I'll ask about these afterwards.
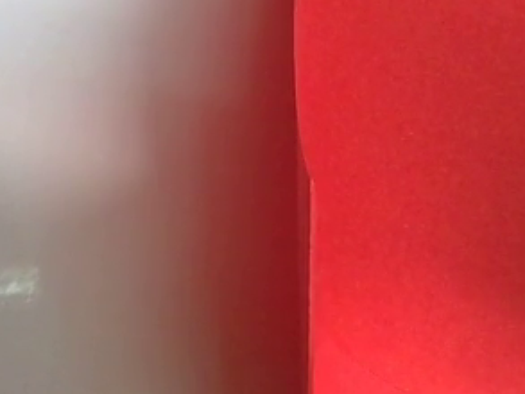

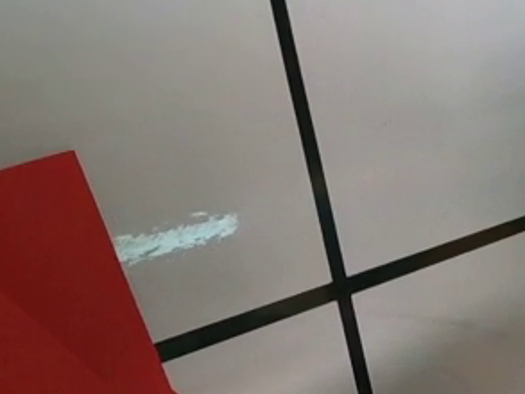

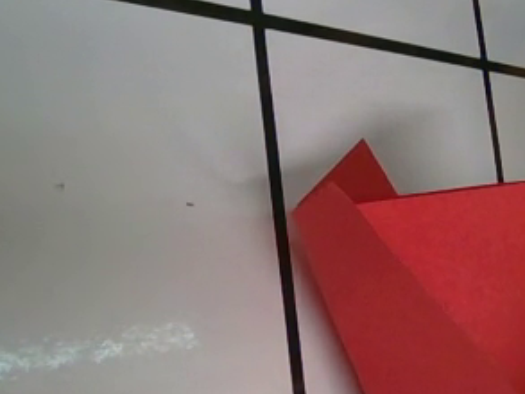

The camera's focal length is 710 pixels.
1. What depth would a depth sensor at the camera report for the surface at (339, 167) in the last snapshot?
~18.8cm.
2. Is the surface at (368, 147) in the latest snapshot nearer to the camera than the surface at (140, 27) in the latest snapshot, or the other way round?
The surface at (140, 27) in the latest snapshot.
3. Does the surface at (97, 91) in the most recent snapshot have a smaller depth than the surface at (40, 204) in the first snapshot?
No.
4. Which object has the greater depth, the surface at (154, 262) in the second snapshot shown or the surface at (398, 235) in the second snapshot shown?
The surface at (398, 235) in the second snapshot shown.
